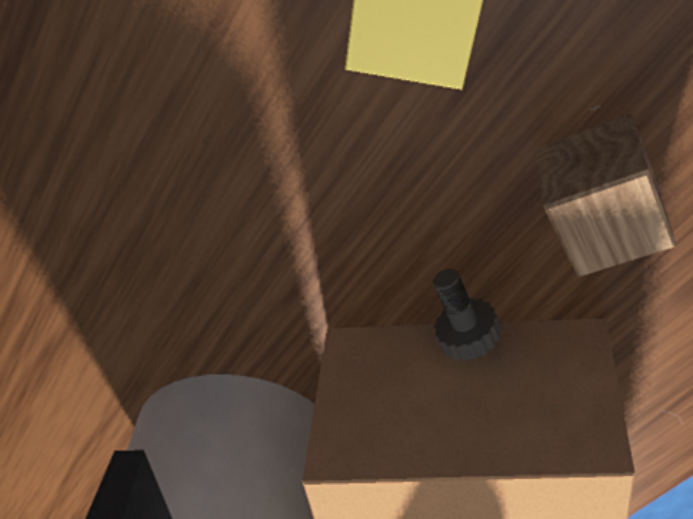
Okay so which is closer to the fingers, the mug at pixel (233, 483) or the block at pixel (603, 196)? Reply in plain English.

It's the block.

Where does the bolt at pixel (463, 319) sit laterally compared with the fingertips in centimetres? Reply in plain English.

From here, 0.8 cm right.

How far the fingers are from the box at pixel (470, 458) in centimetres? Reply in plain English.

Roughly 14.7 cm.

